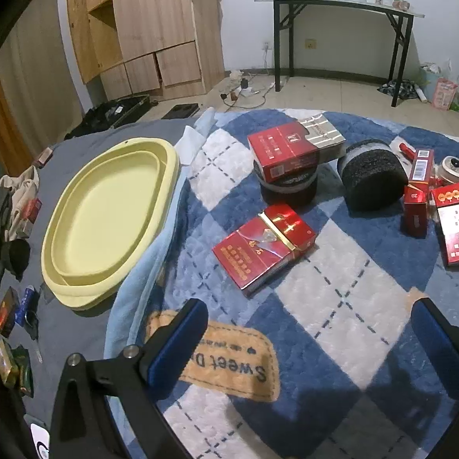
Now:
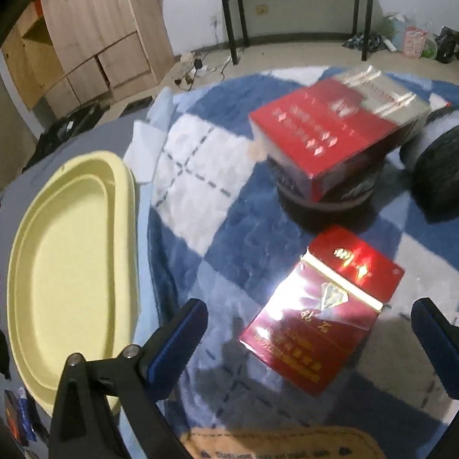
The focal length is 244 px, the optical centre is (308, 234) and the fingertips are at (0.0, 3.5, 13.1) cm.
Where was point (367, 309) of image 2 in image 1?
[286, 248]
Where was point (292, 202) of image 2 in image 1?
[263, 187]
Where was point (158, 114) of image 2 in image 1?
[202, 124]
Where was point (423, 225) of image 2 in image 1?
[346, 216]
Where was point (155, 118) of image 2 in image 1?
[199, 126]
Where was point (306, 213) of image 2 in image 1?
[268, 194]
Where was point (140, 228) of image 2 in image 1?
[177, 189]
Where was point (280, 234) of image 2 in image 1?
[256, 207]
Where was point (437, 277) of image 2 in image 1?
[347, 250]
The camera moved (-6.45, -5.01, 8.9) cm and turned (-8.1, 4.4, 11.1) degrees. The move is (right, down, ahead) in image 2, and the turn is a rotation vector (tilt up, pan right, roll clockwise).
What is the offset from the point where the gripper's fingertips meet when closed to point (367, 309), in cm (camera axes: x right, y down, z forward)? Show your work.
Match in image 1: (286, 248)
Lens distortion: small
Corrected for the turn = (286, 248) rotated by (8.1, -4.4, -11.1) degrees = (267, 219)
Disparity in x = 267 - 367 = -100 px
Pixels from centre = 267 - 308 = -41 px
Depth = (focal length × move right - pixels from centre × move ahead) / disparity = (244 × (-6.45) - (-41) × 8.9) / (-100) = (-1573.8 - (-364.9)) / (-100) = -1208.9 / (-100) = 12.1 cm
Right of the camera ≈ 3.1 cm
Down from the camera ≈ 3.9 cm
Offset = (right, down, depth) - fingertips = (3.1, 3.9, 12.1) - (0.0, 3.5, 13.1) = (3.1, 0.4, -1.0) cm
Between the fingers? maybe
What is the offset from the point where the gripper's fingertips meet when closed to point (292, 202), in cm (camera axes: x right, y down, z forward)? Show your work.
Match in image 1: (263, 187)
Lens distortion: small
Corrected for the turn = (263, 187) rotated by (8.1, -4.4, -11.1) degrees = (229, 161)
Disparity in x = 229 - 292 = -63 px
Pixels from centre = 229 - 308 = -79 px
Depth = (focal length × move right - pixels from centre × move ahead) / disparity = (244 × (-6.45) - (-79) × 8.9) / (-63) = (-1573.8 - (-703.1)) / (-63) = -870.7 / (-63) = 13.8 cm
Right of the camera = (x - centre x) × depth / focal length = (292 - 308) × 13.8 / 244 = -0.9 cm
Down from the camera = (y - centre y) × depth / focal length = (202 - 234) × 13.8 / 244 = -1.8 cm
Offset = (right, down, depth) - fingertips = (-0.9, -1.8, 13.8) - (0.0, 3.5, 13.1) = (-0.9, -5.3, 0.7) cm
Between the fingers? no
